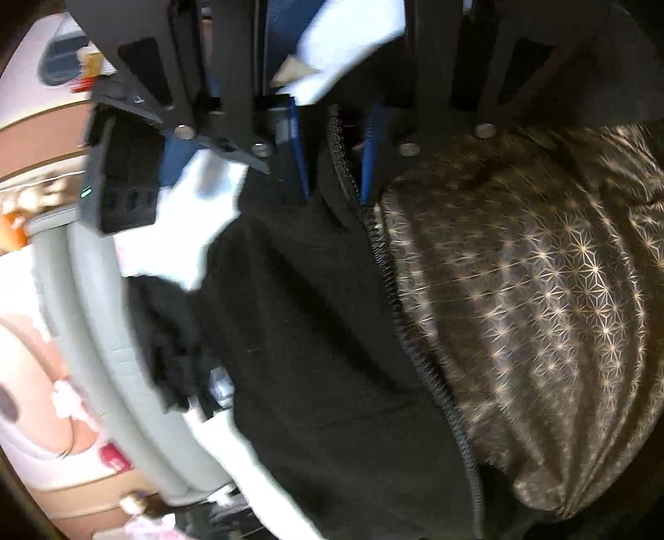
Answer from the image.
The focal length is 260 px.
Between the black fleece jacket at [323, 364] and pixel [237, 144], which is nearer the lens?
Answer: Pixel [237, 144]
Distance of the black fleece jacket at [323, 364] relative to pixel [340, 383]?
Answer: Approx. 0.016m
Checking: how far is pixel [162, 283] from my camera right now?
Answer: Approx. 0.365m
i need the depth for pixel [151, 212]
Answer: Approx. 0.156m
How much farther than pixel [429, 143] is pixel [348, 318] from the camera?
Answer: Approx. 0.076m
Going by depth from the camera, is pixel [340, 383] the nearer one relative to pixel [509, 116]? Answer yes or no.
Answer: No
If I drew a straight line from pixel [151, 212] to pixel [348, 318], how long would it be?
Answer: Approx. 0.163m
